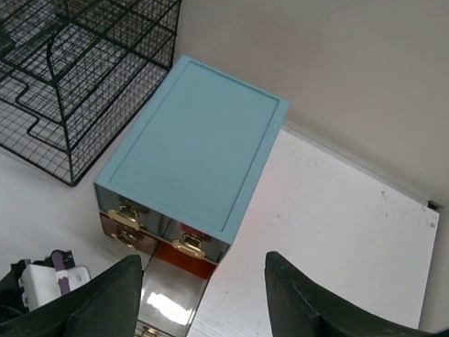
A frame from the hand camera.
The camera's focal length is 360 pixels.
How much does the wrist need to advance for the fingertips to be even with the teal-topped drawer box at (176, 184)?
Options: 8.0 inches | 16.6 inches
8.0 inches
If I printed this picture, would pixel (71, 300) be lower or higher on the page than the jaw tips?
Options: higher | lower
lower
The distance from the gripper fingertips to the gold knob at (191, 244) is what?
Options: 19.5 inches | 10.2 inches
10.2 inches
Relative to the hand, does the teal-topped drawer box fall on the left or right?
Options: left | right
left
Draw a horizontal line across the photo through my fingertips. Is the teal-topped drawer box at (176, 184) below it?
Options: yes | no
no
